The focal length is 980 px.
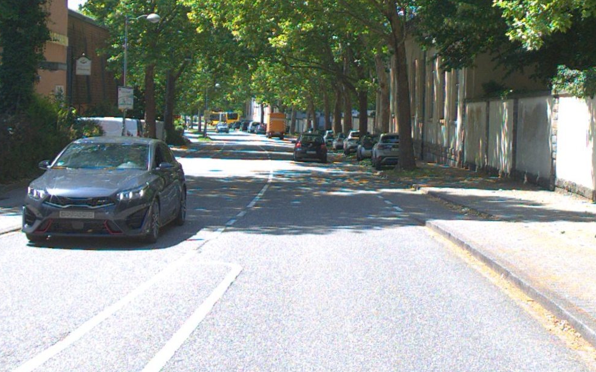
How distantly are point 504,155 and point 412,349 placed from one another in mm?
27815

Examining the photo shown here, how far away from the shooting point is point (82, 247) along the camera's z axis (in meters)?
13.4

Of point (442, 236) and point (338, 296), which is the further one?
point (442, 236)

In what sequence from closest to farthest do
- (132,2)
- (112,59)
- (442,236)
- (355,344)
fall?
(355,344), (442,236), (132,2), (112,59)

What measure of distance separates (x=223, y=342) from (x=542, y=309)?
313cm

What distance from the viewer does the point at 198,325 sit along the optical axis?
26.2 ft

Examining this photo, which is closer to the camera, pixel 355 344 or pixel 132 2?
pixel 355 344

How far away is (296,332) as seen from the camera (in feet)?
25.3

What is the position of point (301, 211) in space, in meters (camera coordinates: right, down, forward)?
(0.08, 0.49, 19.97)

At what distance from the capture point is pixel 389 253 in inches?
520

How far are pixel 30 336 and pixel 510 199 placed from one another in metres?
16.9

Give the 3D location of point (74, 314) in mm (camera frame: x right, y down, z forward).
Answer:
(-1910, 1042, 8531)

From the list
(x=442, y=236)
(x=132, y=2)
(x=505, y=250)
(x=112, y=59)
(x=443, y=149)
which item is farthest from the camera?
(x=112, y=59)

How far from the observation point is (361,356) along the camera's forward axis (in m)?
7.07

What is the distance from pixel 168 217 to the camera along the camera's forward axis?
49.2ft

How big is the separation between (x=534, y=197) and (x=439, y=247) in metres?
10.7

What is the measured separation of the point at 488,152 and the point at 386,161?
6526 mm

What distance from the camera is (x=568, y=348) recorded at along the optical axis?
727 cm

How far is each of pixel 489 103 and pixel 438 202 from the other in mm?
14913

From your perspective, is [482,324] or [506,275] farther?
[506,275]

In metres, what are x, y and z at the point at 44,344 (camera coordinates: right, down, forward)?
(-1.84, 1.10, 7.29)

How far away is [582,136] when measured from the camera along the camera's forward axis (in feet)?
77.5

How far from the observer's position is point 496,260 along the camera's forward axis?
11572 mm
